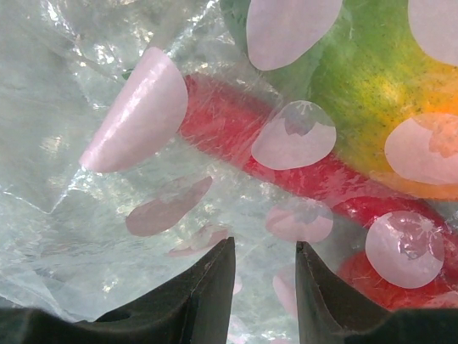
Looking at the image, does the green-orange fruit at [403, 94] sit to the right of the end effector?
Yes.

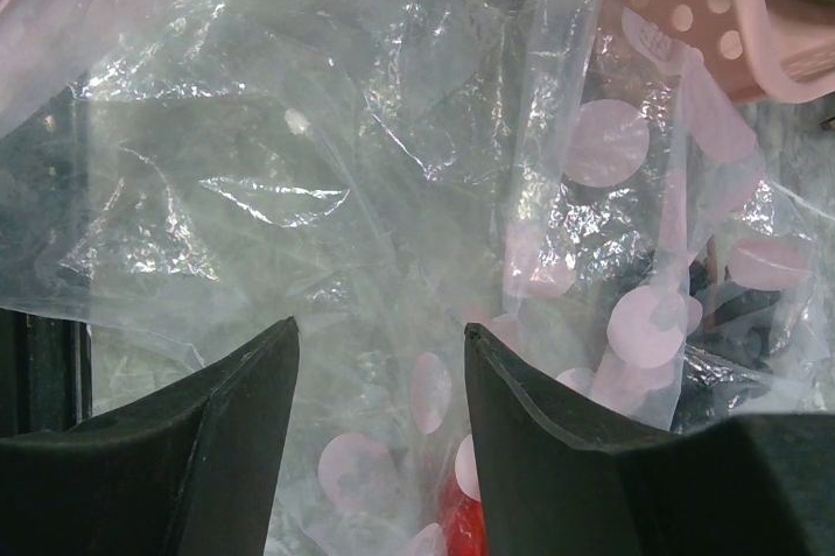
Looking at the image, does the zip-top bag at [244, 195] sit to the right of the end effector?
No.

